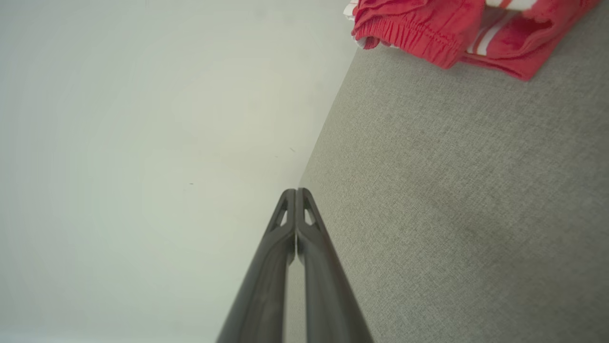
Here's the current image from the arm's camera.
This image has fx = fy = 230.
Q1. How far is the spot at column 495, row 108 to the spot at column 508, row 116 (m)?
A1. Approximately 0.012 meters.

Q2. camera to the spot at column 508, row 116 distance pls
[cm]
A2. Approximately 13.8 centimeters.

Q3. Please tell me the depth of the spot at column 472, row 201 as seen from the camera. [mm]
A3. Maybe 147 millimeters.

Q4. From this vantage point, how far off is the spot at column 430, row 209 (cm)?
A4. 17.4 centimeters or so.

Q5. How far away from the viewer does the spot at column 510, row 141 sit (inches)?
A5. Looks like 5.2 inches.

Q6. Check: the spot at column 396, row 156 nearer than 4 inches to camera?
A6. Nope.

